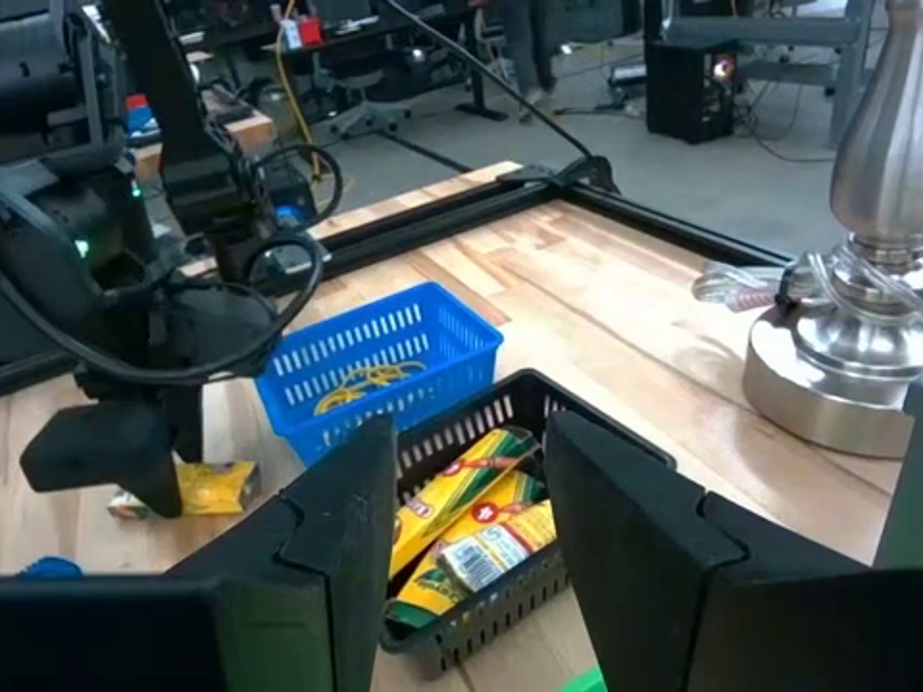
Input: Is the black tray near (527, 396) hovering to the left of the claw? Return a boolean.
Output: False
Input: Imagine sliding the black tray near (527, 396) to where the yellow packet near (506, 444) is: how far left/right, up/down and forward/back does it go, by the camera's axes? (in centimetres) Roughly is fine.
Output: 2cm left, then 2cm down, then 3cm back
